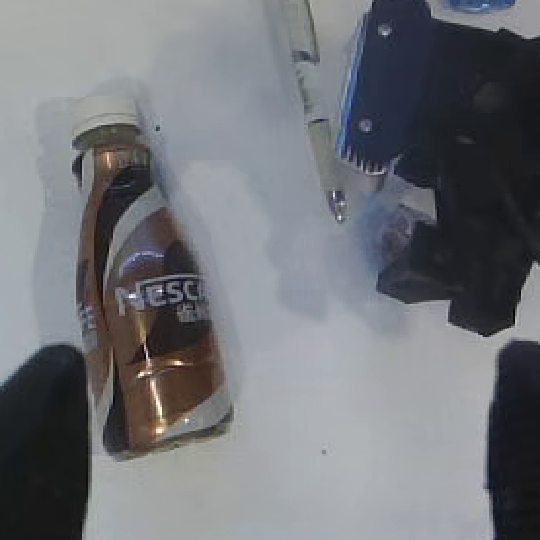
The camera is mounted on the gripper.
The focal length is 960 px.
Physically, the brown Nescafe coffee bottle at column 149, row 338 is about 0.165 m in length.
The breadth of the brown Nescafe coffee bottle at column 149, row 338 is about 0.052 m.
